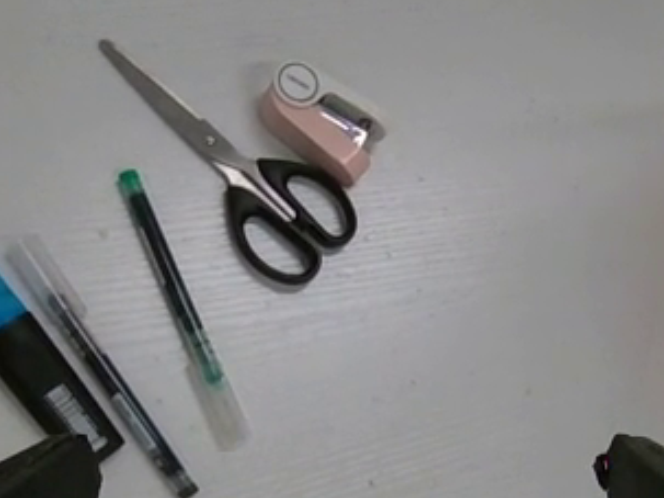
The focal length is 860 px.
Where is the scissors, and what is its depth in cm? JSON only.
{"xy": [257, 183], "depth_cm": 43.3}
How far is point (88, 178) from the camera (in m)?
0.41
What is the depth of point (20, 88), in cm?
40.7
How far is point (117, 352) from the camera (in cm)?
39.8
